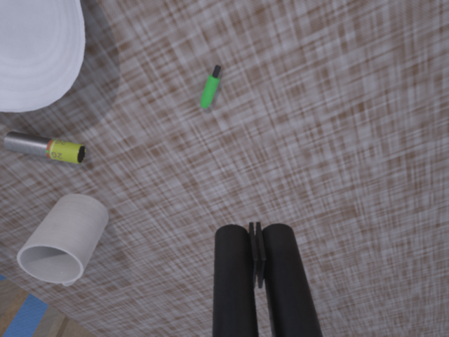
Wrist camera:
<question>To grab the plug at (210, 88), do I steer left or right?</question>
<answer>left</answer>
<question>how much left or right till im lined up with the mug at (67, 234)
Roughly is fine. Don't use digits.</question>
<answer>seventeen centimetres left</answer>
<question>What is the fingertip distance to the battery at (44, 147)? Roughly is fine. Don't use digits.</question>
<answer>twenty-six centimetres</answer>
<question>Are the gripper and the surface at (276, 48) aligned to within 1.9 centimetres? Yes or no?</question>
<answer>no</answer>
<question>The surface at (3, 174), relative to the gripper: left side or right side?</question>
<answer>left</answer>
